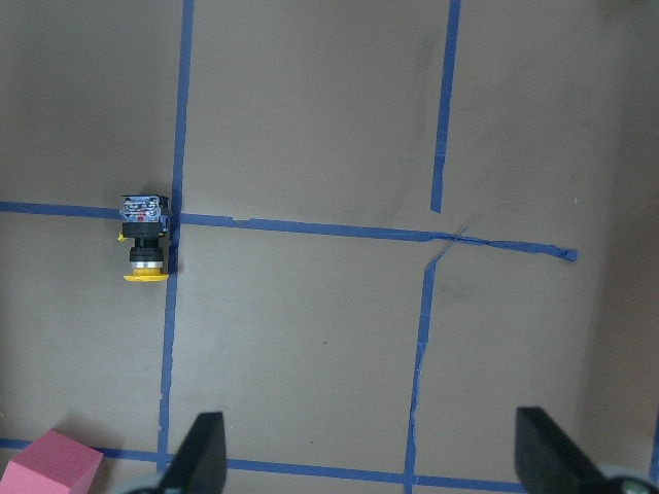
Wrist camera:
How far away does the surface at (595, 139) sit from the point where this was shot? Report lengths in centimetres.
Around 43.6 centimeters
Are the camera and the surface at (116, 111) separated by more than 90 centimeters?
No
From this vantage point, how far off is the surface at (271, 435)? Report lengths in centimetres.
Around 46.7 centimeters
